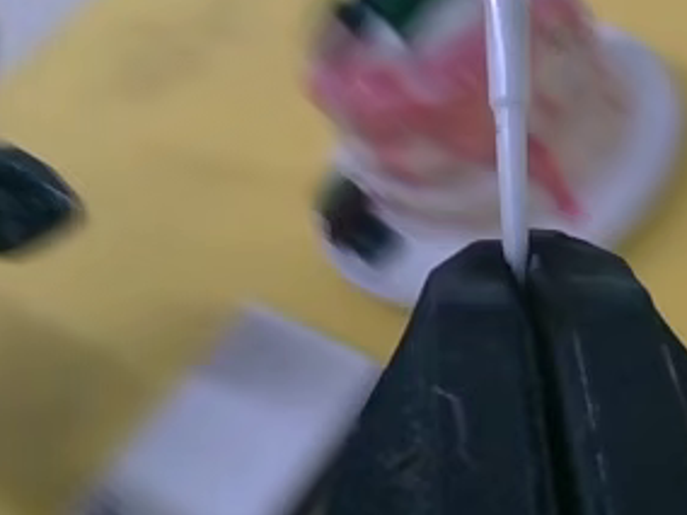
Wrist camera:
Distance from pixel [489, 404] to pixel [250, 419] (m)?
0.215 m or so.

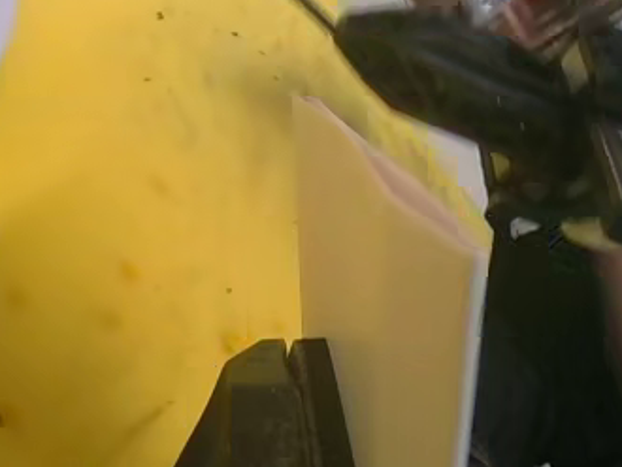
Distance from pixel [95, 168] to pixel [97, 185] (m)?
0.005 m or so.

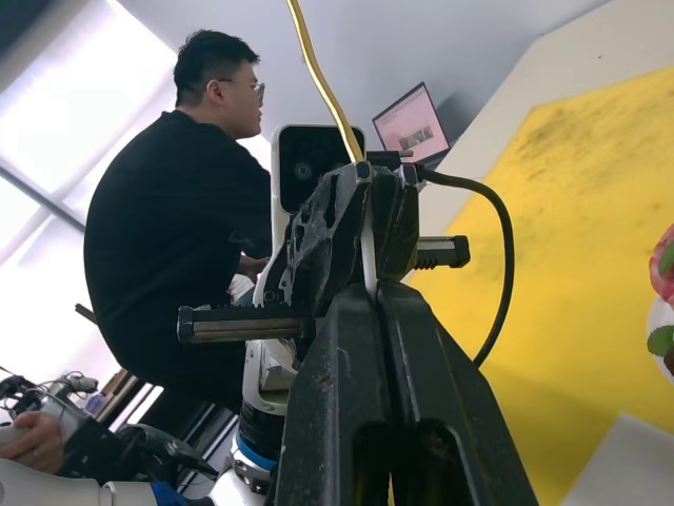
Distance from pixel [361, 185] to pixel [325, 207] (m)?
0.019 m or so.

